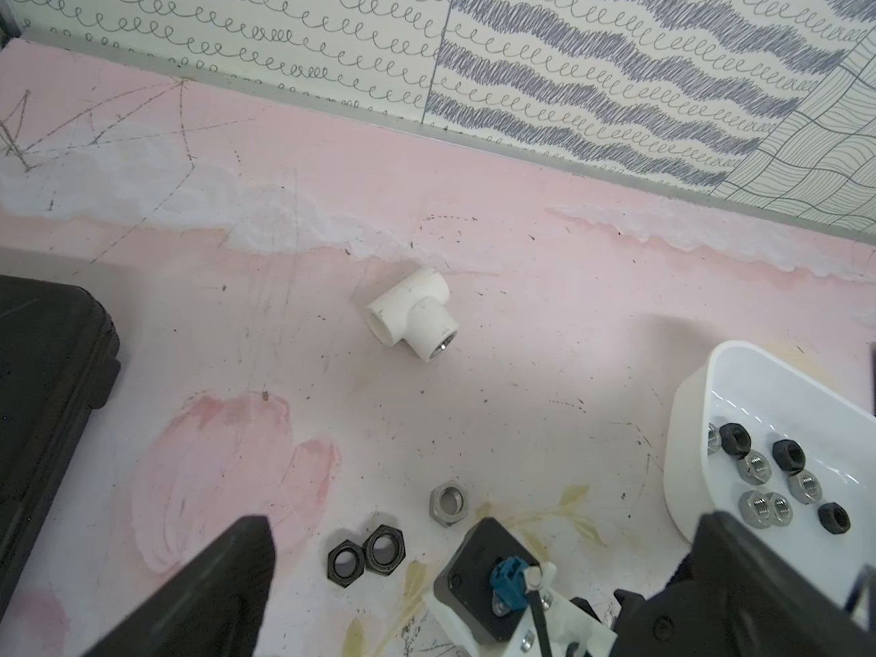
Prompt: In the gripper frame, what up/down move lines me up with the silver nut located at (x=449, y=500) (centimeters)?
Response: Down by 16.8 centimeters.

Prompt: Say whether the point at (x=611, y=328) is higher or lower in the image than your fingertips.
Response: Higher.

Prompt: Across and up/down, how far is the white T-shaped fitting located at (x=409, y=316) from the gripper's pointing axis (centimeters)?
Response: Left by 5.6 centimeters, down by 8.2 centimeters.

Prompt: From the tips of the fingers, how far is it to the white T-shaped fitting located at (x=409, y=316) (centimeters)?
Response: Roughly 24.6 centimeters.

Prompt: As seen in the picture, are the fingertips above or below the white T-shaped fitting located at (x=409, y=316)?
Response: Below.

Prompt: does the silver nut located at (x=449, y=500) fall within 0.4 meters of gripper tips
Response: Yes

